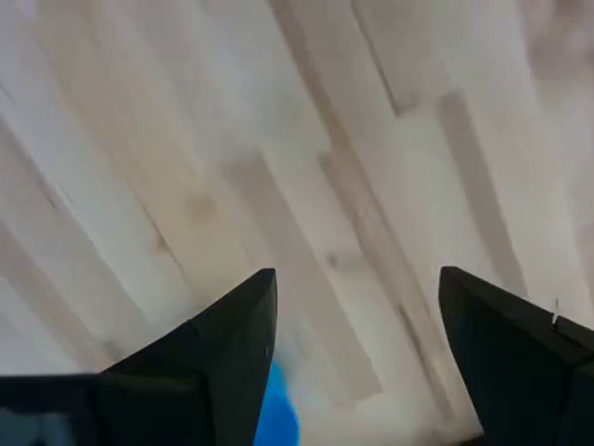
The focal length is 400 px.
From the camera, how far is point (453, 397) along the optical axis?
0.326 metres

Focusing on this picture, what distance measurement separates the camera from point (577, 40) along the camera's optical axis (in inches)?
9.09

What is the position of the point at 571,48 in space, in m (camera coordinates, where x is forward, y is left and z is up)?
(0.233, -0.169, 0.108)

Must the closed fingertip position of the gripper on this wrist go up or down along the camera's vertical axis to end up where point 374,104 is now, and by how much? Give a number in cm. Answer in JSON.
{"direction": "up", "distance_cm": 9.3}

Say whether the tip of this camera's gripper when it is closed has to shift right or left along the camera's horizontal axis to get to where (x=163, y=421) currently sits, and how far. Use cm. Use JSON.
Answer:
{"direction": "left", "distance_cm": 3.5}

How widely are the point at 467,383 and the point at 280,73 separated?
0.690 feet

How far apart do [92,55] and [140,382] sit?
260 mm

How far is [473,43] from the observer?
235 millimetres

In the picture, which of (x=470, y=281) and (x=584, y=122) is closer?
(x=470, y=281)

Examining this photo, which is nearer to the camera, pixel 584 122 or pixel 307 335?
pixel 584 122

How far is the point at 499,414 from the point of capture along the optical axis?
0.076 metres

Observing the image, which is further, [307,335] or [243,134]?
[307,335]

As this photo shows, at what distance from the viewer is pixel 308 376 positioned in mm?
323

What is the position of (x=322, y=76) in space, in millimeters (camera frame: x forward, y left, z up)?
(247, -16, 90)

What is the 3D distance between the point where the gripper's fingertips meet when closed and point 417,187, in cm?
17.6

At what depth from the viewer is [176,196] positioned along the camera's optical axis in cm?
27.7

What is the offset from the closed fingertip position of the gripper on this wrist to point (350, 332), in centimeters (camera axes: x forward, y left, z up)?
(20.0, -2.2, -6.6)

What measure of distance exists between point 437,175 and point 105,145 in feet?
0.713

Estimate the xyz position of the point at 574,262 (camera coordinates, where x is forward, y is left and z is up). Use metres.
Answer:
(0.280, -0.206, -0.029)

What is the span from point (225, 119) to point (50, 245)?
154 mm

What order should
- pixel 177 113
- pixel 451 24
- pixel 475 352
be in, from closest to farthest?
pixel 475 352 < pixel 451 24 < pixel 177 113

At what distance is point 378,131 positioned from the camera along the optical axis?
256 mm

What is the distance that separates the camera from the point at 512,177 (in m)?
0.262

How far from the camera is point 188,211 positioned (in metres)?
0.280

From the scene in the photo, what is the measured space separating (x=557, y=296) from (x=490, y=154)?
128 millimetres

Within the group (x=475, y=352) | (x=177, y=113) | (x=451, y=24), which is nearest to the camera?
(x=475, y=352)

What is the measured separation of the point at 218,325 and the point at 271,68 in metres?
0.207
